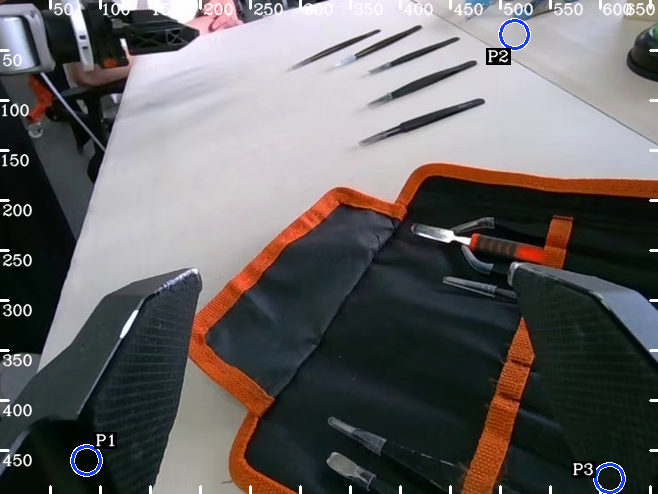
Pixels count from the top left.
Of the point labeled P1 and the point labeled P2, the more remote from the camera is the point labeled P2.
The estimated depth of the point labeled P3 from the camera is 2.8 inches.
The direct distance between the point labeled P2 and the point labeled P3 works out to 18.7 inches.
